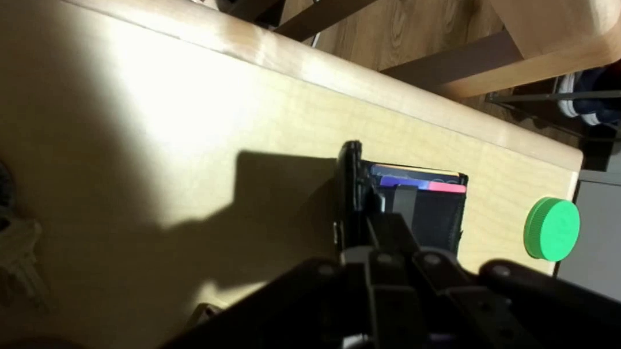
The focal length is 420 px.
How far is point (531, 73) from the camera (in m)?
0.305
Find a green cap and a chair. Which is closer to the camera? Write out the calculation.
Green cap: at (553, 230), depth ≈ 40.3 cm
Chair: at (567, 31), depth ≈ 26.0 cm
Comparison: 26.0 < 40.3
Closer to the camera: chair
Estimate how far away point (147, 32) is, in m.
0.220
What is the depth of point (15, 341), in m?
0.216
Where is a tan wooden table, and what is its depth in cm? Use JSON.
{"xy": [291, 117], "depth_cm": 26.8}
